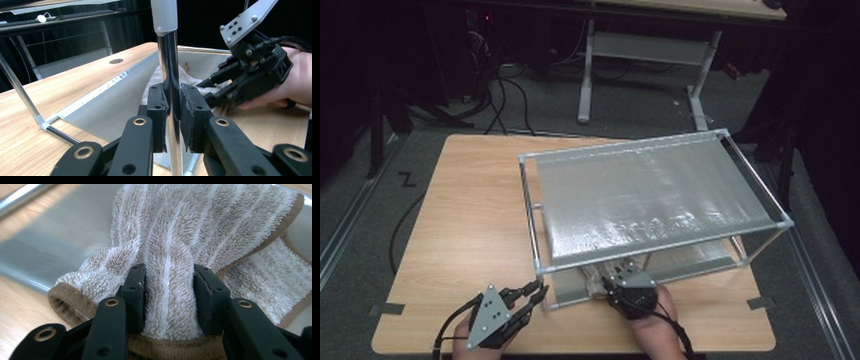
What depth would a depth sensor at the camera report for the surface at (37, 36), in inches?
59.4

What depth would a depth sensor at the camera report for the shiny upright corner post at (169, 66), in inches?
3.5

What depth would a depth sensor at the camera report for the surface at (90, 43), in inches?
70.9

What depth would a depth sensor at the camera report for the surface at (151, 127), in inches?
2.7

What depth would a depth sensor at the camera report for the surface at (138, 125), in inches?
2.7

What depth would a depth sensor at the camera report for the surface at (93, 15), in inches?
50.2

